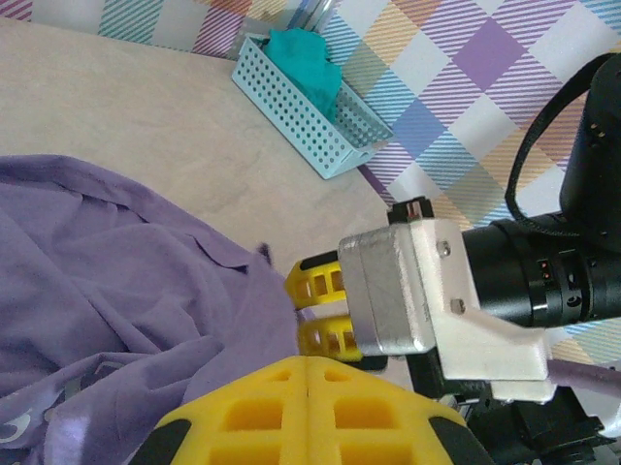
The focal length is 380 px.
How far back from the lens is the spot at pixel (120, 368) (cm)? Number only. 23.2
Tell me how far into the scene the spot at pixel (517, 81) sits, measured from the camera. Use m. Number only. 0.648
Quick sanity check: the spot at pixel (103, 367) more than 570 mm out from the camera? No
